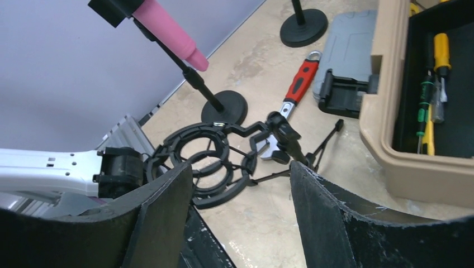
- If you push the pink microphone sideways from its left side, as seen from the camera, does it move toward the gripper or away from the gripper?
- Toward the gripper.
- To tap the pink microphone on the edge nearest to the gripper, which edge should the gripper aim for, left or right as seen by the camera?
- Right.
